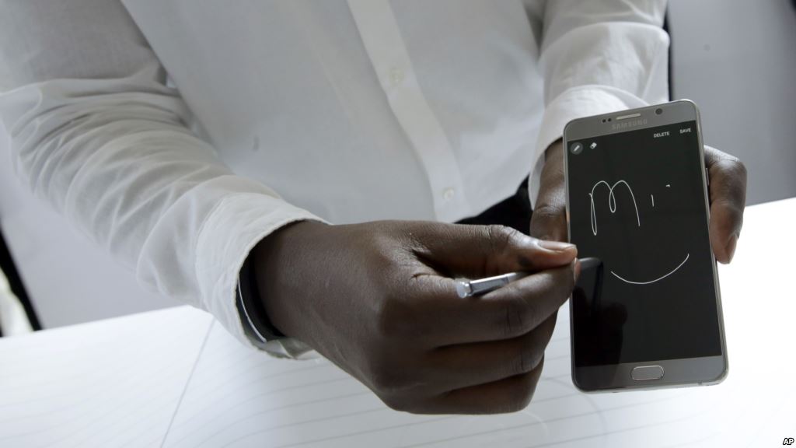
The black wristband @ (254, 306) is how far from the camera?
Approx. 23.8 in
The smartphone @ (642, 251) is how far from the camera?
Approx. 24.5 in
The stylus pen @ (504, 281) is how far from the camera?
Approx. 20.8 in
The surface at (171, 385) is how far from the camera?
Approx. 28.6 in
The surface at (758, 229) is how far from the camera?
Approx. 29.0 in
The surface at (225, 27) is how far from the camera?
Approx. 29.3 in
